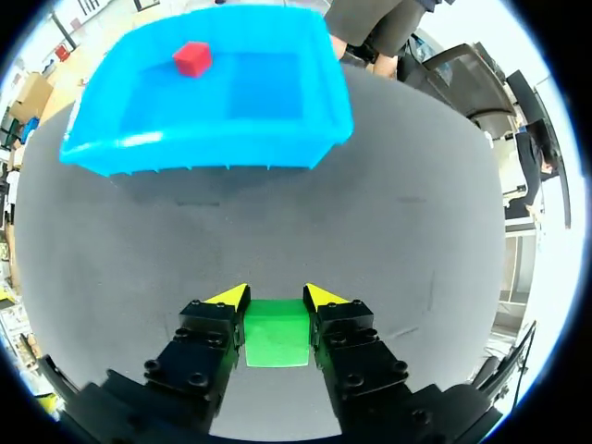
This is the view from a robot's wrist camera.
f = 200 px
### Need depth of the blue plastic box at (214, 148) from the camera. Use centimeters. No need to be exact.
12 cm

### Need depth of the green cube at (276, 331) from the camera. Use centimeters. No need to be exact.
8 cm

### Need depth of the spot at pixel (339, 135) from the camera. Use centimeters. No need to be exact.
10 cm

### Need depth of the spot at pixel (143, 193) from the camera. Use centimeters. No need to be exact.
14 cm

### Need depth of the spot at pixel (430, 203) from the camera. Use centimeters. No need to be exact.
18 cm

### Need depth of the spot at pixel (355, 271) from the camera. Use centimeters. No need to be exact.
16 cm

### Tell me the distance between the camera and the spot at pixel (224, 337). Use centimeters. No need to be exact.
7 cm

